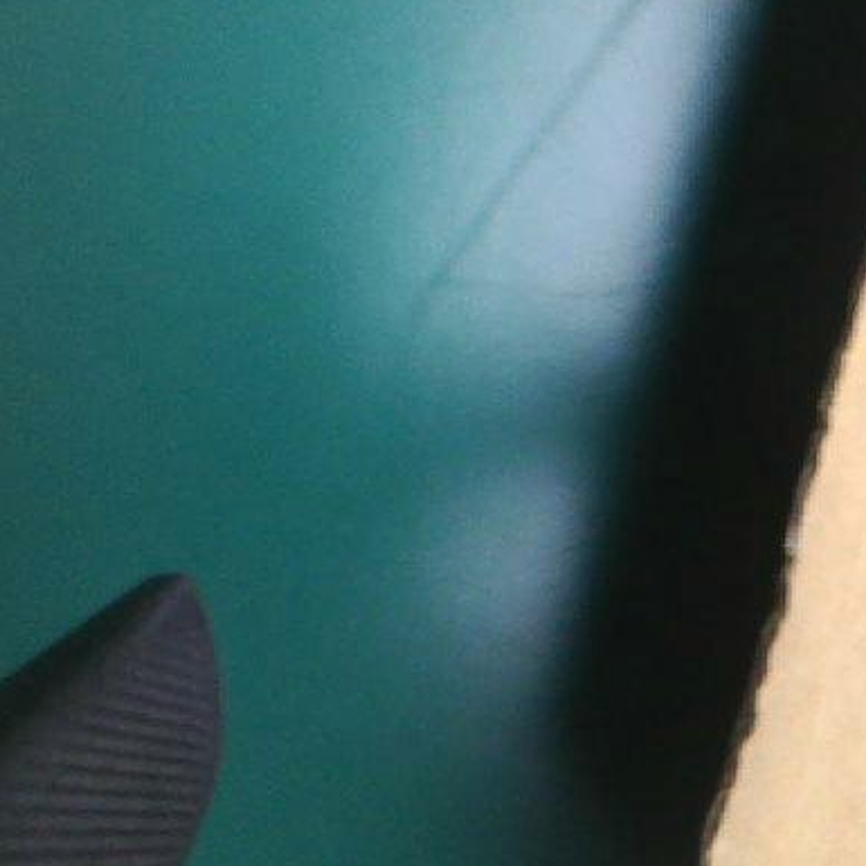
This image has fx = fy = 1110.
Forward gap along the gripper's pointing direction between gripper tips and the teal-green cover @ 228,203? Estimated 8.5 centimeters.
Would you say the end effector should go up or down, in its camera view, to point directly at the teal-green cover @ 228,203? Shift up.
does the gripper need to shift right to line up with the teal-green cover @ 228,203
(yes/no) no
